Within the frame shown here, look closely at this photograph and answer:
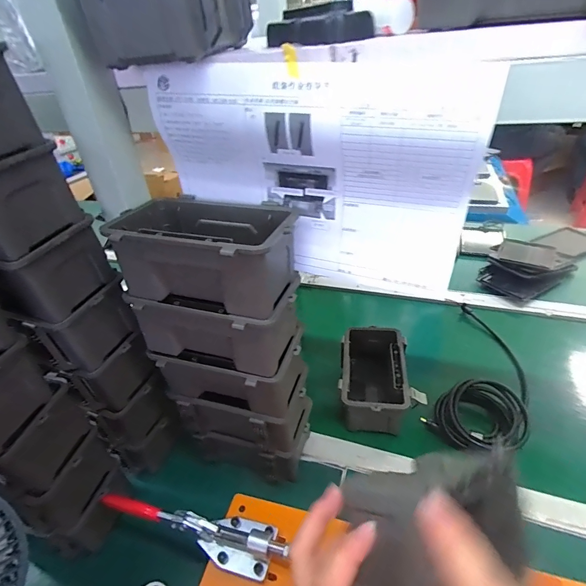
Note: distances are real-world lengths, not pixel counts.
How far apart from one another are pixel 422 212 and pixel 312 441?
0.390 m

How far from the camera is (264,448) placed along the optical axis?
0.459m

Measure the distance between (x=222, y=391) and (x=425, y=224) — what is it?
309 millimetres

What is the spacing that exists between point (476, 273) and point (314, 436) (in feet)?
1.938

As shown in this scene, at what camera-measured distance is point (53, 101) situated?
0.363 metres

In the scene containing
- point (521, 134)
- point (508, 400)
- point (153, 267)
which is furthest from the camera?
point (521, 134)

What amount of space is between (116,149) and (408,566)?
0.451 metres

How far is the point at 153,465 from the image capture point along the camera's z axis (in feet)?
1.788

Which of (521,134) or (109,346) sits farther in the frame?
(521,134)

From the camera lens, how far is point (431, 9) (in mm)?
284

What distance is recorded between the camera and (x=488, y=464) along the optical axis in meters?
0.295

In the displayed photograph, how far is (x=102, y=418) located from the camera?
0.460 meters

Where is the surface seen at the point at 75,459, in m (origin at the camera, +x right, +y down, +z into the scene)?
(-0.239, 0.183, 0.403)

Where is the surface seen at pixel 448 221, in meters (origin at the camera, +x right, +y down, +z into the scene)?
(0.142, -0.065, 0.334)

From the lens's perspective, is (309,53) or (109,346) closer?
(309,53)

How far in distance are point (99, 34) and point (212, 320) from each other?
269mm

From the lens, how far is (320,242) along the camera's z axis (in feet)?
1.296

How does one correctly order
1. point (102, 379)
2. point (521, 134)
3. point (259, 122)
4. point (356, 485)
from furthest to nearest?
point (521, 134) → point (102, 379) → point (259, 122) → point (356, 485)

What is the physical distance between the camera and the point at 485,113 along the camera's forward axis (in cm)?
26.2

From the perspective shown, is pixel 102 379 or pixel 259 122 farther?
pixel 102 379

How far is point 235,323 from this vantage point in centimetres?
34.0

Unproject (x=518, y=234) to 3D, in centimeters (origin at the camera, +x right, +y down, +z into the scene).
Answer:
(63.9, -16.5, 104.2)

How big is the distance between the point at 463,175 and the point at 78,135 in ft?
1.236
